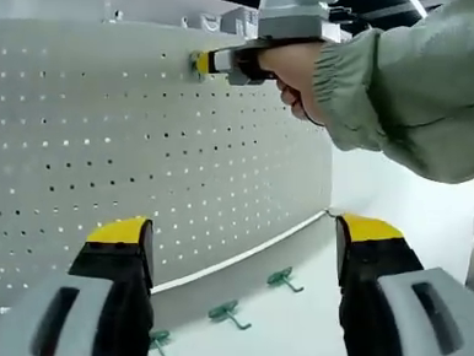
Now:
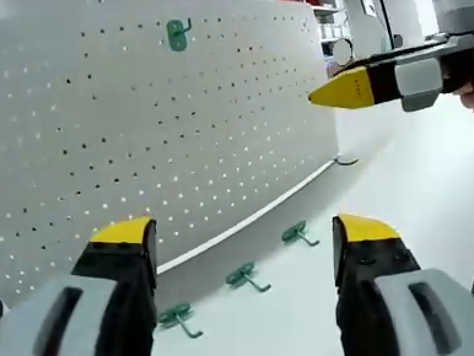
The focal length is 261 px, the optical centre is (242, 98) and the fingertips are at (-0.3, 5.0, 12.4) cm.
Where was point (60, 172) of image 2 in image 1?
[60, 183]
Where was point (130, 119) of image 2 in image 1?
[137, 145]
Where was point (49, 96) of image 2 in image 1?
[61, 106]
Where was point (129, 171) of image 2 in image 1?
[128, 195]
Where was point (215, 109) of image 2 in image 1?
[219, 148]
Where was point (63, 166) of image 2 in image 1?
[63, 177]
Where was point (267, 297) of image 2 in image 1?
[249, 333]
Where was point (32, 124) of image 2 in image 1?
[39, 130]
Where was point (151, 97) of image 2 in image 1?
[158, 128]
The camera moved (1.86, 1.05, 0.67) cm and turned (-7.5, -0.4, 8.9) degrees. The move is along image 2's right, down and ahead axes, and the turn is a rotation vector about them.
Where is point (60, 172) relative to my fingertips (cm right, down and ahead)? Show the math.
In image 1: (60, 183)
Lens distortion: too large to triangulate
Depth by eye ≈ 23.5 cm
Right of the camera ≈ -20.6 cm
Down from the camera ≈ 8.4 cm
From the fingertips = (right, down, depth) − fingertips = (-20.6, 8.4, 23.5) − (-0.3, 5.0, 12.4) = (-20.3, 3.4, 11.1) cm
Is that point where the fingertips would close? no
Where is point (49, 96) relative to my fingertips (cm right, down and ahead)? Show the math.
In image 1: (61, 106)
Lens distortion: too large to triangulate
Depth by eye ≈ 23.4 cm
Right of the camera ≈ -21.6 cm
Down from the camera ≈ -0.3 cm
From the fingertips = (right, down, depth) − fingertips = (-21.6, -0.3, 23.4) − (-0.3, 5.0, 12.4) = (-21.3, -5.3, 11.0) cm
Is that point where the fingertips would close? no
